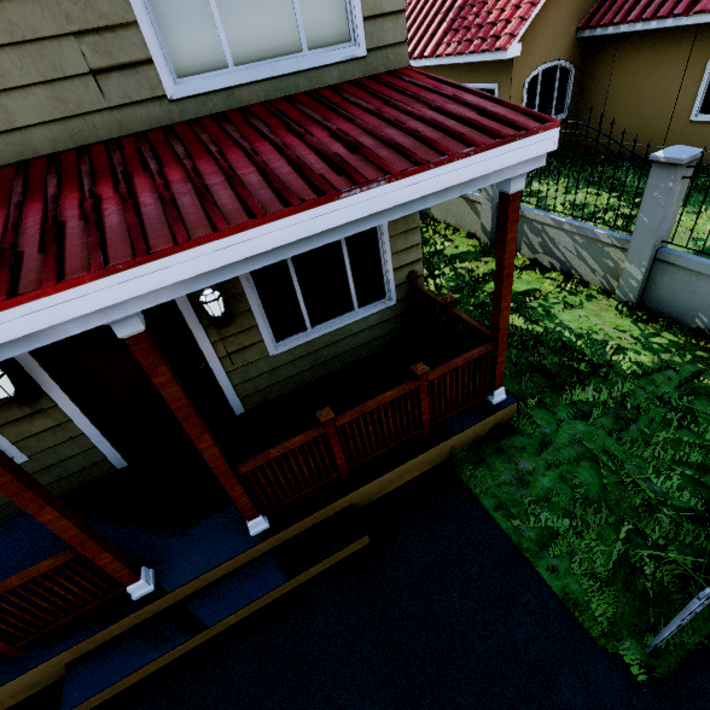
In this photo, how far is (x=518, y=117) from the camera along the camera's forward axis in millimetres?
3044

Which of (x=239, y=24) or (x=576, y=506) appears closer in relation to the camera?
(x=239, y=24)

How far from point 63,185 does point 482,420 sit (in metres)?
4.66

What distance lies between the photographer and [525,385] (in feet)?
18.1

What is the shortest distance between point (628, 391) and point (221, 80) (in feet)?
19.6

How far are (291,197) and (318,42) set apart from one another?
7.89ft

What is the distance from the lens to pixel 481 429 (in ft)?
15.9

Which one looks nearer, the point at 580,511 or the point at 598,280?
the point at 580,511

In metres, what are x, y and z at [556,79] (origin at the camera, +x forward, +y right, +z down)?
(11.71, 6.17, -8.49)

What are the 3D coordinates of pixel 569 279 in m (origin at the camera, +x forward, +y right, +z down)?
(7.32, 4.07, -1.44)

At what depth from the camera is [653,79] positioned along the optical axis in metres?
10.4

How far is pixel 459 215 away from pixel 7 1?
8.67 m

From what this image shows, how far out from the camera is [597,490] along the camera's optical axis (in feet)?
13.4

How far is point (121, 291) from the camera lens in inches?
85.7

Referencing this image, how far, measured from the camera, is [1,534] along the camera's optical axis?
464 centimetres

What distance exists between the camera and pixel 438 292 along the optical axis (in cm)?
775

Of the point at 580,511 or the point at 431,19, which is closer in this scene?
the point at 580,511

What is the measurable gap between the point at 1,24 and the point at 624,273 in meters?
7.89

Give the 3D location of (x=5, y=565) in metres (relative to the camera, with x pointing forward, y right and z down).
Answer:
(4.31, -3.86, 2.32)

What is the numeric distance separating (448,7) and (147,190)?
50.5 feet

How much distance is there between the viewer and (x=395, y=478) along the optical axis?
455cm

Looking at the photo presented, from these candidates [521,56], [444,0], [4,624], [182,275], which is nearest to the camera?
[182,275]

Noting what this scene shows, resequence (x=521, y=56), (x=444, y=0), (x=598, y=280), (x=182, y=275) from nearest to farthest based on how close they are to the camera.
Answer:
(x=182, y=275)
(x=598, y=280)
(x=521, y=56)
(x=444, y=0)
